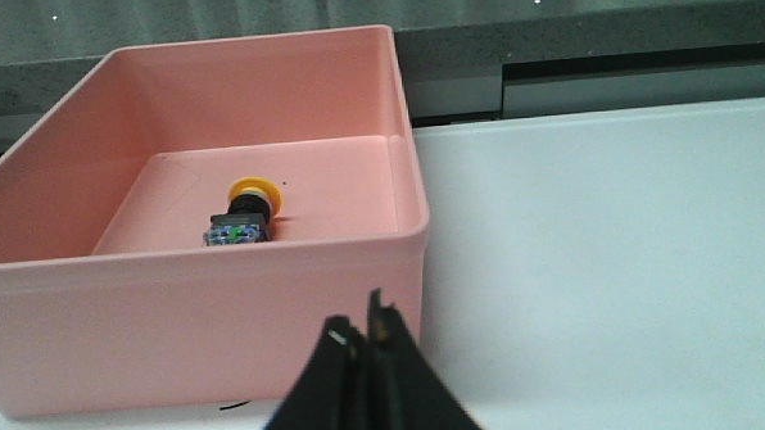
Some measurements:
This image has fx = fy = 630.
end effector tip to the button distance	31 centimetres
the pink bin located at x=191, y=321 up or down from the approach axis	Down
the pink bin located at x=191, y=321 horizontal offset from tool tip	Left by 8 centimetres
